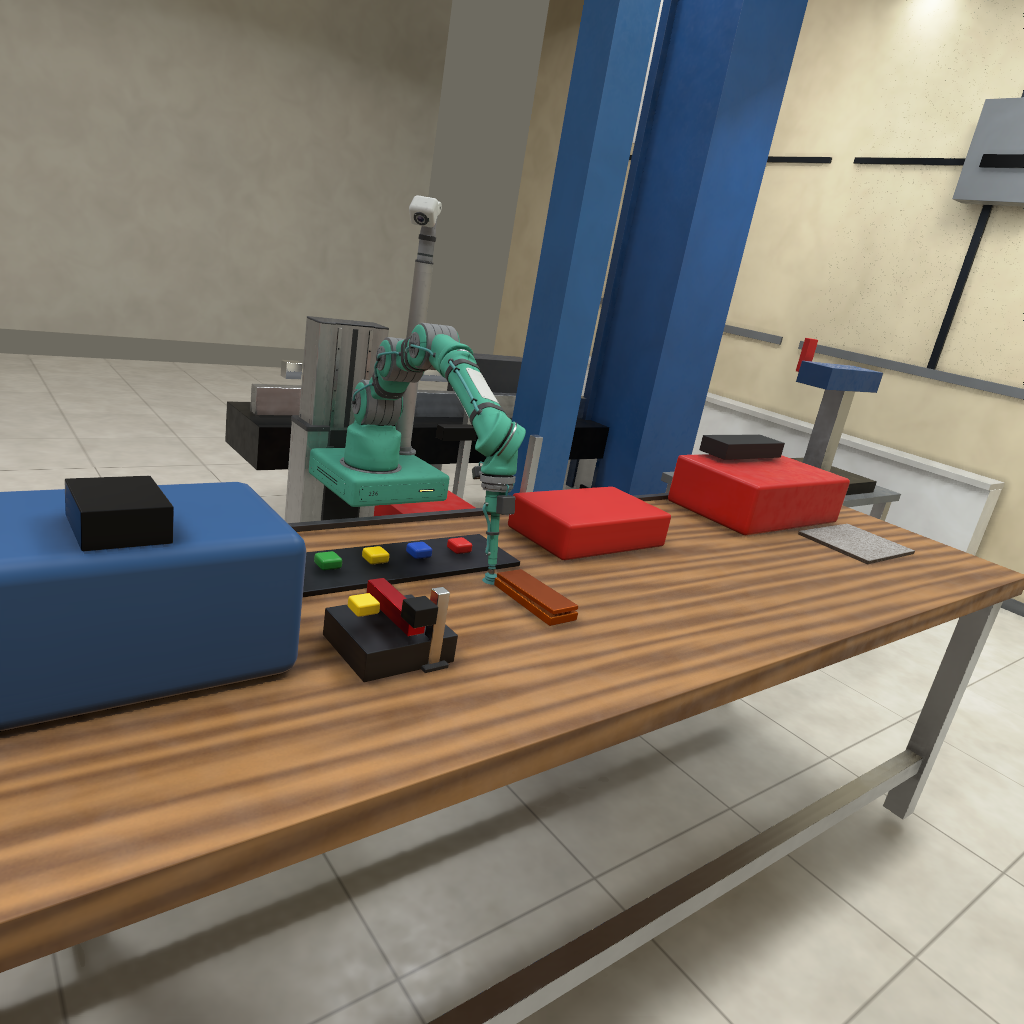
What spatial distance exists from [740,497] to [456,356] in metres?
0.955

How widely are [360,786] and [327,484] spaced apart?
1300mm

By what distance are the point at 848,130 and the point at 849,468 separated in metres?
2.354

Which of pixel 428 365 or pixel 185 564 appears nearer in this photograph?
pixel 185 564

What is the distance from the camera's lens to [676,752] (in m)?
2.599

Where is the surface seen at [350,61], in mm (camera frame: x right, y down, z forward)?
(-1837, -5125, 8435)

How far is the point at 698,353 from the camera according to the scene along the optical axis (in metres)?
4.367

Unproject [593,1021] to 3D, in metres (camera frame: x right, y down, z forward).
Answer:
(0.178, 1.110, 1.615)

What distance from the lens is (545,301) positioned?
3525mm

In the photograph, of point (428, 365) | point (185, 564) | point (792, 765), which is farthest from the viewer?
point (792, 765)

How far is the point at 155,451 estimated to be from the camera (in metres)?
4.679

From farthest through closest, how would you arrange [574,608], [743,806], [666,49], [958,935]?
[666,49] → [743,806] → [958,935] → [574,608]

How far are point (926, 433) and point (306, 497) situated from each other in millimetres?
4313

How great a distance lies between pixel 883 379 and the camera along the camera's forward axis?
5084mm

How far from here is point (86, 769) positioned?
2.761 ft

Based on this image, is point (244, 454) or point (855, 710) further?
point (244, 454)

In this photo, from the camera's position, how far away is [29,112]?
6.931 meters

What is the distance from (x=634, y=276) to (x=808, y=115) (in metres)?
2.351

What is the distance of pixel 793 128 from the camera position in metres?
5.474

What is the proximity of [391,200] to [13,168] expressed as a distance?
13.095 feet

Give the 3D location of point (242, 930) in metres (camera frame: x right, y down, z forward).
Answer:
(-0.610, 0.947, 1.678)

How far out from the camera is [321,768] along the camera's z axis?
0.908 m

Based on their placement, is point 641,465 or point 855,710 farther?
point 641,465
